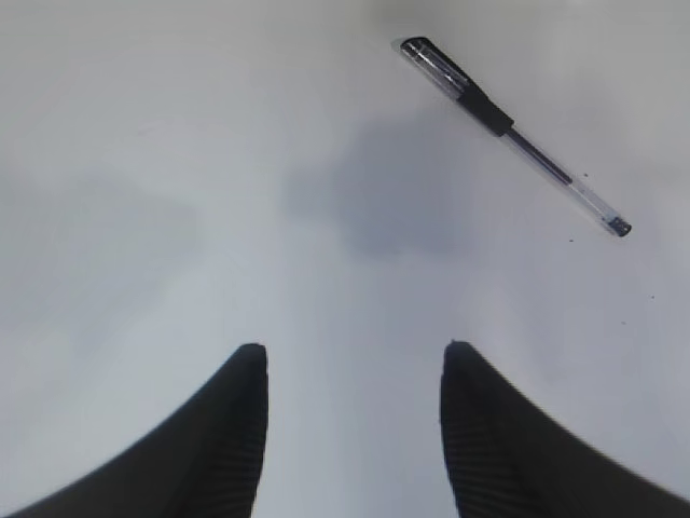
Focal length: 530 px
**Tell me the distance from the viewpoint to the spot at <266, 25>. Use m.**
0.261

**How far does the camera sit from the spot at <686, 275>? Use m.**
0.288

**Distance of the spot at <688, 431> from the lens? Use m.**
0.284

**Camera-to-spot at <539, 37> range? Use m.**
0.281

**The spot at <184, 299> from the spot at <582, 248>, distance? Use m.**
0.203

